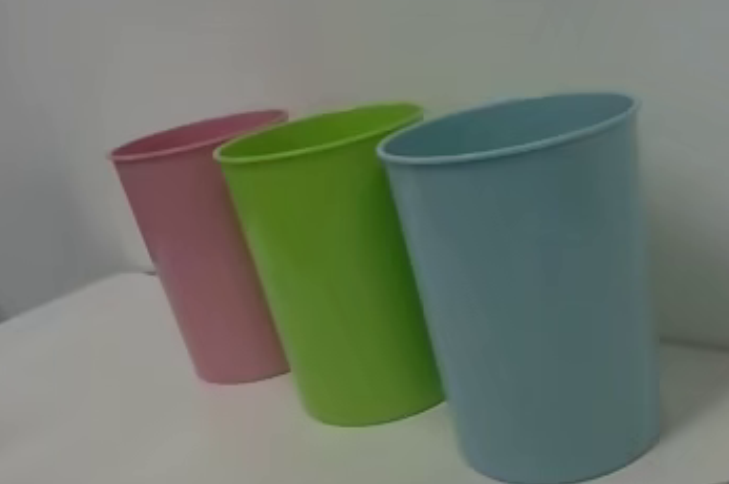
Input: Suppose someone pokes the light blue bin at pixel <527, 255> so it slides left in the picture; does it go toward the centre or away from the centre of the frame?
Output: toward the centre
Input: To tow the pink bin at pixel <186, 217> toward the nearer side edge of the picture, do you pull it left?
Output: yes
